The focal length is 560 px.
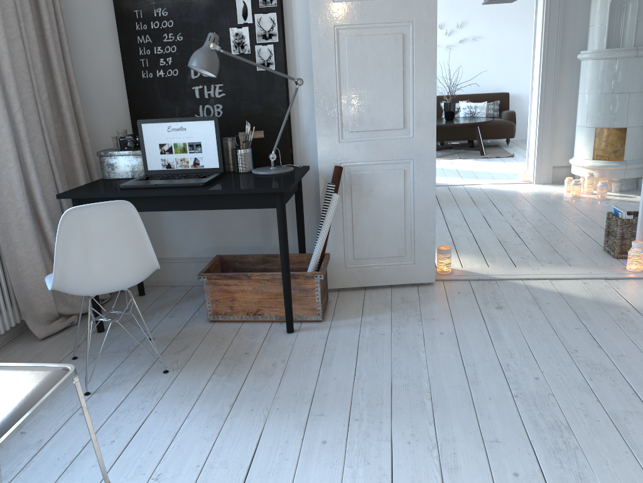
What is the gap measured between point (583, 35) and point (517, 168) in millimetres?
1866

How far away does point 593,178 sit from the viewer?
543 cm

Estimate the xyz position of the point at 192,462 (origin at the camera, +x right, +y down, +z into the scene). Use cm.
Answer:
(-44, 72, 191)

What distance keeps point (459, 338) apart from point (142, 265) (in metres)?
1.50

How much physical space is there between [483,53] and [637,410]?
8529 mm

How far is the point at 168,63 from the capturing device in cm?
317

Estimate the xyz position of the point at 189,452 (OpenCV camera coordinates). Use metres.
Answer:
(-0.46, 0.71, 1.96)

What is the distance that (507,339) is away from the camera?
8.69 ft

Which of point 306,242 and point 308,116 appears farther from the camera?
point 306,242

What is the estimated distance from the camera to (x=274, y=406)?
2208 mm

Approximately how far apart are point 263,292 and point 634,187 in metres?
4.41

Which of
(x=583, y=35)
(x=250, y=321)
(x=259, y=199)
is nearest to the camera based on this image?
(x=259, y=199)

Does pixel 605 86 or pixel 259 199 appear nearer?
pixel 259 199

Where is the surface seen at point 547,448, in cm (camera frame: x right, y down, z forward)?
(76, 66, 188)

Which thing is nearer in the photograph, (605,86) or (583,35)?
(605,86)

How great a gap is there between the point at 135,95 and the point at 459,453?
2606 millimetres

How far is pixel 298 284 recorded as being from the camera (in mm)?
2893

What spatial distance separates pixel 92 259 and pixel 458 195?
425 cm

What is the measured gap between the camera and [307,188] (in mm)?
3353

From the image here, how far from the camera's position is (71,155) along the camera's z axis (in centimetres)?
312

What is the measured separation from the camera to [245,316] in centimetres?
298

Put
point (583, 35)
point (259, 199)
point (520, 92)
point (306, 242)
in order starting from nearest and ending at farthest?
point (259, 199), point (306, 242), point (583, 35), point (520, 92)

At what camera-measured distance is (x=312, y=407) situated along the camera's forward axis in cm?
219
